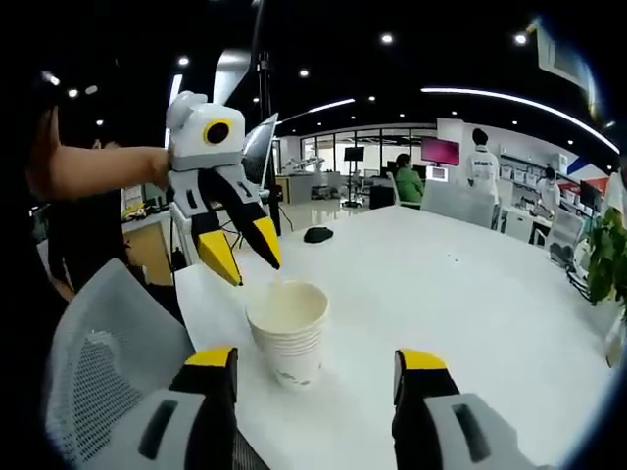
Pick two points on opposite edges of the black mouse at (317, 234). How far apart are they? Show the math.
True size ≈ 9.3 cm
Opposite edges: (304, 234), (333, 234)
Apparent size = 333 - 304 = 29 px
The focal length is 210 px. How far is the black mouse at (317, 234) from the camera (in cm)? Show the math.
Depth = focal length × true size / apparent size = 210 × 9.3 / 29 = 67.3 cm
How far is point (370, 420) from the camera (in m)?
0.157
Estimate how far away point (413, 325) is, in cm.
28.8
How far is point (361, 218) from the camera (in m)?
0.874
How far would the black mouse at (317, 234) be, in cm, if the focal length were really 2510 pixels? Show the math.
Depth = focal length × true size / apparent size = 2510 × 9.3 / 29 = 804.9 cm
